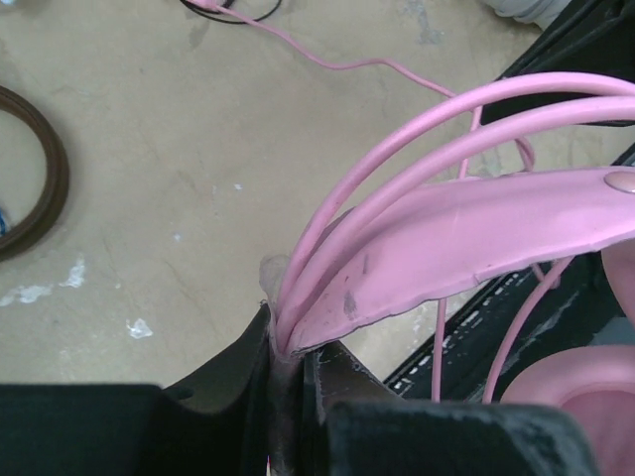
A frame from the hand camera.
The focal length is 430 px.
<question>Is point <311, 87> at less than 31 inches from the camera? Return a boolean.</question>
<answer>True</answer>
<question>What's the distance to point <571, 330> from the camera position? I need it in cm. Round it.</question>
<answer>Around 45 centimetres</answer>
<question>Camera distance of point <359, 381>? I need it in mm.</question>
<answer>Around 82 millimetres</answer>
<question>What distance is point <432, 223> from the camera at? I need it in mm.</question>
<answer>Around 97 millimetres</answer>
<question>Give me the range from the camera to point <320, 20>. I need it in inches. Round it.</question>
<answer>Around 17 inches</answer>
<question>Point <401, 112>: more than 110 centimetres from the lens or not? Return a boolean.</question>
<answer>False</answer>
